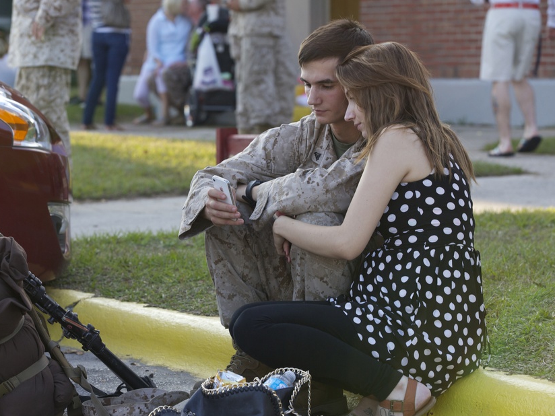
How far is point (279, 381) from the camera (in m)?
5.31
